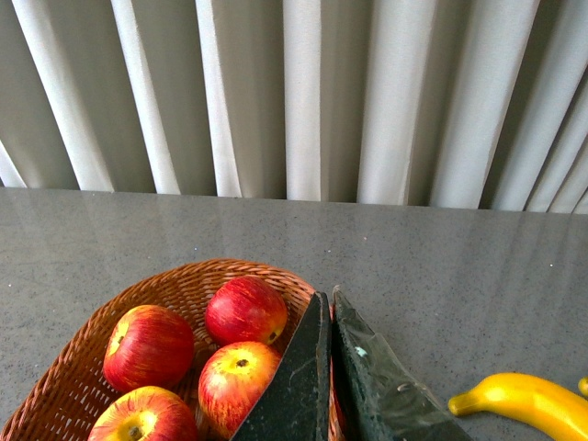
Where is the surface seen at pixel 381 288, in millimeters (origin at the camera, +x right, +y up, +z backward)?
(112, -80, -468)

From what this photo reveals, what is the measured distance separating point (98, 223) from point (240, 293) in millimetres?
409

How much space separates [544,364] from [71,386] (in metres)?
0.441

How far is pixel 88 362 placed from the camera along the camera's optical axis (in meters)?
0.311

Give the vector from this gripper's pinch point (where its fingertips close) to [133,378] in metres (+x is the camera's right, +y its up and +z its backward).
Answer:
(-0.132, -0.096, -0.178)

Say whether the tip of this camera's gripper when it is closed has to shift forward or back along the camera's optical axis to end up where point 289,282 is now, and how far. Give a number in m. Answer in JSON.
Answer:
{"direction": "forward", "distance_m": 0.264}

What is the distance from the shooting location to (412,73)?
0.526m

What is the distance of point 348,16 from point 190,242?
1.345ft

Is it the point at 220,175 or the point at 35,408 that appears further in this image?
the point at 220,175

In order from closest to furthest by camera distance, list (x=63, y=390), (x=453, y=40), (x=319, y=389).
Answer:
(x=319, y=389), (x=63, y=390), (x=453, y=40)

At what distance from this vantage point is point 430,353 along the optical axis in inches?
15.05

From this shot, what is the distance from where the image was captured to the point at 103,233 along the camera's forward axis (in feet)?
1.921

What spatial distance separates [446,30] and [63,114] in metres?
0.618

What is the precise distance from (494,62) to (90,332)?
595 mm

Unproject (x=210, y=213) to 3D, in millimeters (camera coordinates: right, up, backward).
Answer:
(-144, 22, -638)

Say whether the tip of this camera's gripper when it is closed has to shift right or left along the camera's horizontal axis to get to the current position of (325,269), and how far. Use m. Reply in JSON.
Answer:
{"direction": "right", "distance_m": 0.035}

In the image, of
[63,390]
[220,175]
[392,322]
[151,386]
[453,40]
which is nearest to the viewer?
[151,386]

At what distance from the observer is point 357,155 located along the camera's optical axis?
2.175 ft

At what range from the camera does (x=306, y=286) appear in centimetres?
35.9

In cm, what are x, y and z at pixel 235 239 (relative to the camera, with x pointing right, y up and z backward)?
(-9.0, -2.0, -56.9)

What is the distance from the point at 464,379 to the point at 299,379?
35.4 cm

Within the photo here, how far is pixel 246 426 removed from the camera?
0.188ft

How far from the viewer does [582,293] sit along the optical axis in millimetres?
459

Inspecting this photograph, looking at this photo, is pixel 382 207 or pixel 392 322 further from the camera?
pixel 382 207

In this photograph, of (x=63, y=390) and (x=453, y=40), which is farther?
(x=453, y=40)

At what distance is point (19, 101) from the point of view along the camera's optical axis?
63.0 cm

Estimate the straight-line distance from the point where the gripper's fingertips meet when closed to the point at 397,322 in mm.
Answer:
348
